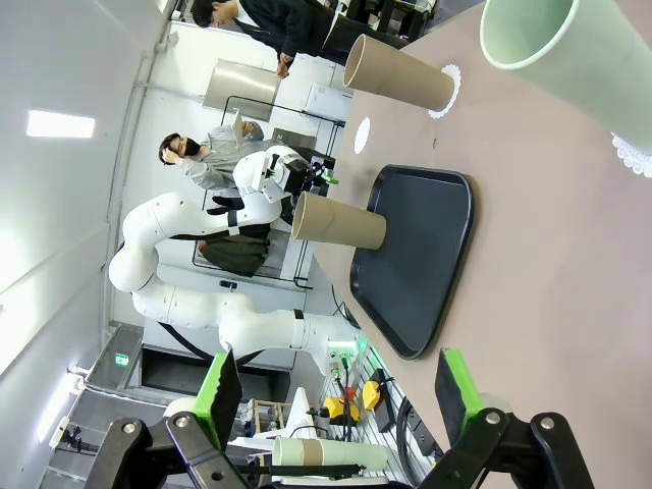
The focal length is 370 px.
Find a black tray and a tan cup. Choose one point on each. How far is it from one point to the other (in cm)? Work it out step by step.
Black tray: pixel (401, 280), depth ~ 57.2 cm
Tan cup: pixel (324, 219), depth ~ 61.6 cm
Difference across the image ~ 15.7 cm
Depth difference = 61.6 - 57.2 = 4.4 cm
Straight-line distance = sqrt(difference across the image**2 + depth difference**2) = sqrt(15.7**2 + 4.4**2) = 16.3 cm
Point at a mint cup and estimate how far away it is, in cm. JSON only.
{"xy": [576, 48], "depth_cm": 13.0}
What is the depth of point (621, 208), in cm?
22.9
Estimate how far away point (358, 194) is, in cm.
86.3
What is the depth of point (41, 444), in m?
2.332
